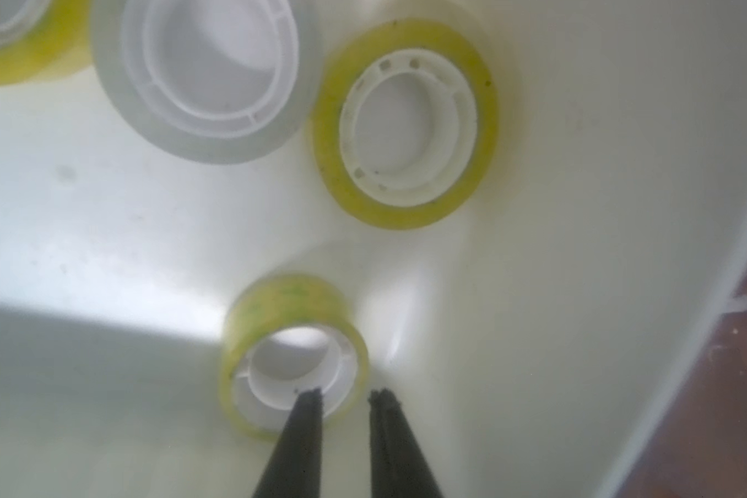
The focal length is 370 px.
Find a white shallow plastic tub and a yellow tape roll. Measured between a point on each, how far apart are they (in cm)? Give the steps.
White shallow plastic tub: pixel (43, 259), depth ≈ 10.0 cm
Yellow tape roll: pixel (399, 45), depth ≈ 8.5 cm
Offset across the image ≈ 10.5 cm
Depth offset = 10.0 - 8.5 = 1.5 cm
Distance = sqrt(offset across the image^2 + depth offset^2) = sqrt(10.5^2 + 1.5^2) = 10.6 cm
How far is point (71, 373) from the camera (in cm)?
11.1
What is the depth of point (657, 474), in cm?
19.2
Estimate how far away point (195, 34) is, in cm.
8.9
